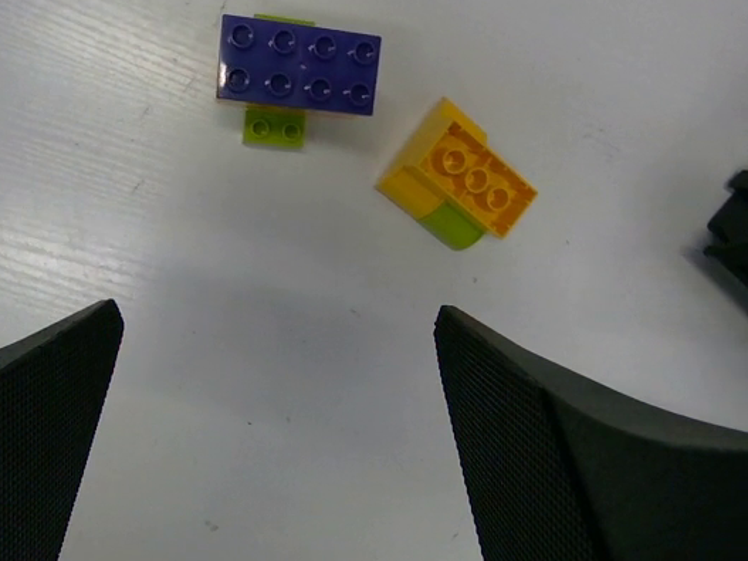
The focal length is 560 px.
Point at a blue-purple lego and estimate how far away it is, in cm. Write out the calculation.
Location: (276, 64)
Endpoints: (220, 56), (376, 76)
Size in pixels = √((376 − 220)² + (76 − 56)²) = 157 px
Real size ≈ 6.2 cm
Distance = focal length × real size ÷ size in pixels = 560 × 6.2 ÷ 157 = 22.1 cm
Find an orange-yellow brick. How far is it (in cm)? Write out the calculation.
Location: (449, 165)
Endpoints: (408, 141), (513, 224)
Size in pixels = √((513 − 408)² + (224 − 141)²) = 134 px
Real size ≈ 7.1 cm
Distance = focal length × real size ÷ size in pixels = 560 × 7.1 ÷ 134 = 29.7 cm
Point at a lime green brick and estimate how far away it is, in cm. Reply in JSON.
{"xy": [446, 222], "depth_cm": 30.9}
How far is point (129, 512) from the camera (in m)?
0.332
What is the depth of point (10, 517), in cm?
9.5
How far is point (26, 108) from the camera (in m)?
0.281
